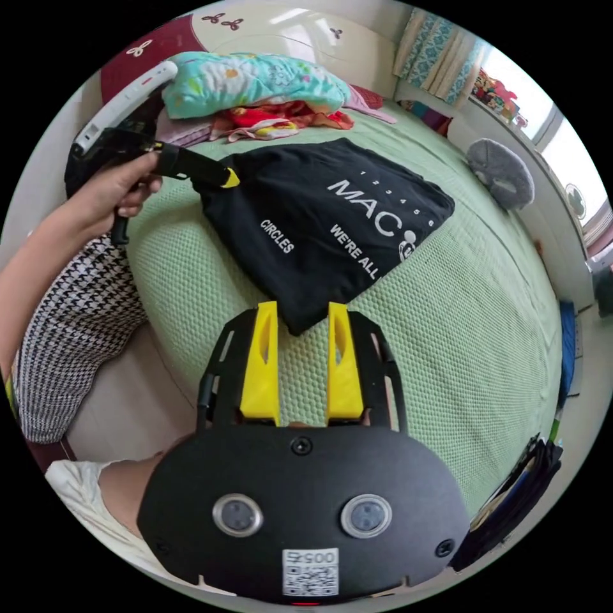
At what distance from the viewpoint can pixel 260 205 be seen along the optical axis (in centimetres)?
20.5

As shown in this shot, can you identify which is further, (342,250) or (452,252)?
(452,252)

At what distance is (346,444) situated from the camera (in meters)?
0.045

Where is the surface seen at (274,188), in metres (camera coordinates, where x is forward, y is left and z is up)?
(0.205, 0.044, 0.165)

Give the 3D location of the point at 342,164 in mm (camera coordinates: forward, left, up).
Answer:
(231, -56, 238)

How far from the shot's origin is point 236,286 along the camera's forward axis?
19.0 centimetres

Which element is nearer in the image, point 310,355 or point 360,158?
point 310,355

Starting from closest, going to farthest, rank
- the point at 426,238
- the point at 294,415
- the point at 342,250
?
1. the point at 294,415
2. the point at 342,250
3. the point at 426,238

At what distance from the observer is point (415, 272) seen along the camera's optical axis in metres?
0.216

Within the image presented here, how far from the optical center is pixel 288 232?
0.197m

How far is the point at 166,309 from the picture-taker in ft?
0.592

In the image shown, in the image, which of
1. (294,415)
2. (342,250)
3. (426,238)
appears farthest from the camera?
(426,238)

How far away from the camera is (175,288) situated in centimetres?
18.3

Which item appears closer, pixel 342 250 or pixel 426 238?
pixel 342 250

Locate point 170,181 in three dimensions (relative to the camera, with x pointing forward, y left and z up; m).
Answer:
(0.211, 0.248, 0.233)

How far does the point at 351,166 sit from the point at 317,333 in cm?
26.8

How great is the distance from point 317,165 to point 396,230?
0.158m

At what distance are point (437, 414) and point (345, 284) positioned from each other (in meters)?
0.210

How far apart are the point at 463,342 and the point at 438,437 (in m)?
0.140

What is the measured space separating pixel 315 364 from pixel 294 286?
0.278ft

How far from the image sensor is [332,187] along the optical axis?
0.691 feet

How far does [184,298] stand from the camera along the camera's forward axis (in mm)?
181

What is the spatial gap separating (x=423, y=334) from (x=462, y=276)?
146 millimetres
